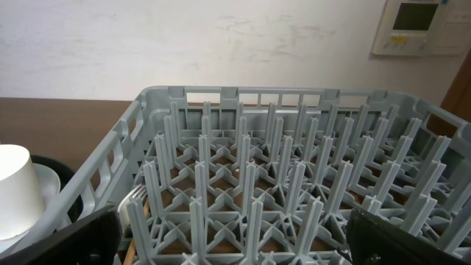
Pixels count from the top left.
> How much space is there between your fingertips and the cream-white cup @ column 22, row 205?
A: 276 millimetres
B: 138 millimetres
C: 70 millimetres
A
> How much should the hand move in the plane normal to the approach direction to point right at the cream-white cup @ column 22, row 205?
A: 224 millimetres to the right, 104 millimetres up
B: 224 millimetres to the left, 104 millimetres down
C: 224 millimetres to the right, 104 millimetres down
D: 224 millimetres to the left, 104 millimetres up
B
